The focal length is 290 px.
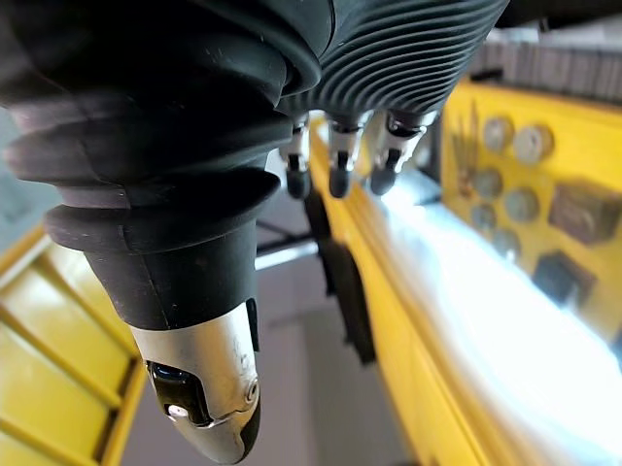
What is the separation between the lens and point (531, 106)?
2.105 ft

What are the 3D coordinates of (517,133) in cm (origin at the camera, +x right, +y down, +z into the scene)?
(49.8, -25.9, 68.3)

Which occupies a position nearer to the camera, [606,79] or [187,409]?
[187,409]

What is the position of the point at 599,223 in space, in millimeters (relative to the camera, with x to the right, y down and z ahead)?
(560, -39, 549)

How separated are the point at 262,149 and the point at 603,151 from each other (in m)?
0.71

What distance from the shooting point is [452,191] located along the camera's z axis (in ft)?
3.36

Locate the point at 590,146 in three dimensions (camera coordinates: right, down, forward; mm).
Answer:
(524, -180, 528)

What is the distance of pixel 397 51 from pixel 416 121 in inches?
2.03

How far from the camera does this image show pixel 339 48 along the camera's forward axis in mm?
77

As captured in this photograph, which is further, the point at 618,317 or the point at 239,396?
the point at 618,317

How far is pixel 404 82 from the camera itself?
0.318ft

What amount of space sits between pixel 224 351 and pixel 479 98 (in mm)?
966

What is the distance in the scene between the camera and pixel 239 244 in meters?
0.07

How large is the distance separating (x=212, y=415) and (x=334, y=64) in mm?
104

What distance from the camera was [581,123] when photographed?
1.757 ft

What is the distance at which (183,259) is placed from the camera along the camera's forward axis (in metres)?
0.06

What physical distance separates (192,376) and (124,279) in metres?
0.03

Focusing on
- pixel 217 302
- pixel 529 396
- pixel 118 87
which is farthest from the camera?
pixel 529 396

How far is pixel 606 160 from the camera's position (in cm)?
50.5

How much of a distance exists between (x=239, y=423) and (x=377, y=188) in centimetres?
15.8

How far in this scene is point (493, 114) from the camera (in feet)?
2.47

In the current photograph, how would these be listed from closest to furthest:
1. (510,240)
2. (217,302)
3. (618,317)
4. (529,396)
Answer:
(217,302), (529,396), (618,317), (510,240)

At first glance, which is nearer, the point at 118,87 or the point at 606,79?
the point at 118,87
